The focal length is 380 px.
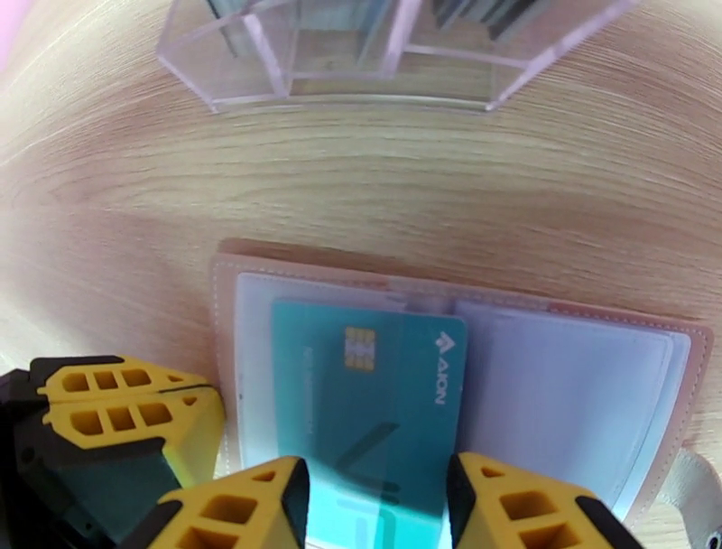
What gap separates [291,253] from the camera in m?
0.111

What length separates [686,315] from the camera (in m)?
0.080

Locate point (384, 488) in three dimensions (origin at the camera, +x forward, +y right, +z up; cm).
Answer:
(10.2, 0.3, -6.2)

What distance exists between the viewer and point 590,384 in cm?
9.0

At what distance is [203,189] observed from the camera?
11.8cm

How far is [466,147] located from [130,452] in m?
0.119

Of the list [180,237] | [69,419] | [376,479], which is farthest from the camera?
[180,237]

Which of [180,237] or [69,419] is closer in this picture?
[69,419]

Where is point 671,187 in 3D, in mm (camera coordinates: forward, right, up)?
(78, 84, 27)

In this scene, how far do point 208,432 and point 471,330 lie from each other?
88mm

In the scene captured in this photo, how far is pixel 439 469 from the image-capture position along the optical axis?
0.097 m

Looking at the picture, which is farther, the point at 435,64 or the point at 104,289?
the point at 104,289

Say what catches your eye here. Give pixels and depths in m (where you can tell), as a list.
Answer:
- tan-pink card holder [225, 271]: 0.118 m
- clear slotted stand [362, 53]
- light blue credit card [362, 396]: 0.101 m

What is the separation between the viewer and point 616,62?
0.252 feet

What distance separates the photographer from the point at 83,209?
141 mm

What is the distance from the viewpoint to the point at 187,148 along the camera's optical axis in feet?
0.388

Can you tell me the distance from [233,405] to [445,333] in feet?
0.264

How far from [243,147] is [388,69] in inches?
2.05
